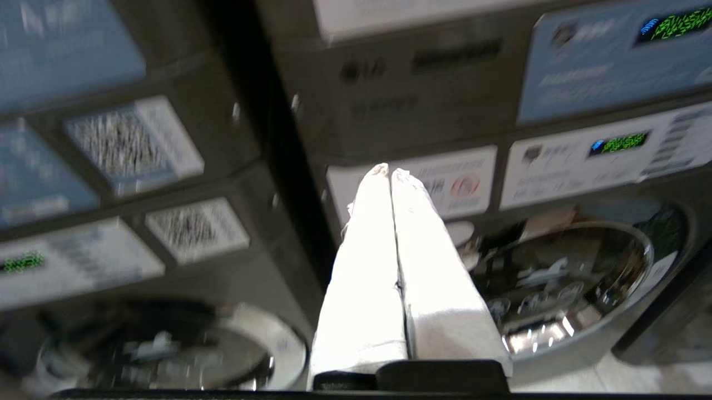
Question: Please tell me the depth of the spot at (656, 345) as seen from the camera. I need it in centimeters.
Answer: Roughly 96.4 centimeters.

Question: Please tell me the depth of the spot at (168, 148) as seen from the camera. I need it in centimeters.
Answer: Roughly 36.0 centimeters.

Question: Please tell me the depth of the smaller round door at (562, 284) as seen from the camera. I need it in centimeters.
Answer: Roughly 68.3 centimeters.

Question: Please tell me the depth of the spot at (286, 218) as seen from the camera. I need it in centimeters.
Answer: Roughly 49.2 centimeters.

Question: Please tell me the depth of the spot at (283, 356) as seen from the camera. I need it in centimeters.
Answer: Roughly 73.1 centimeters.

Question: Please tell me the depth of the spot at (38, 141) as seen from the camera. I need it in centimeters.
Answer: Roughly 32.9 centimeters.

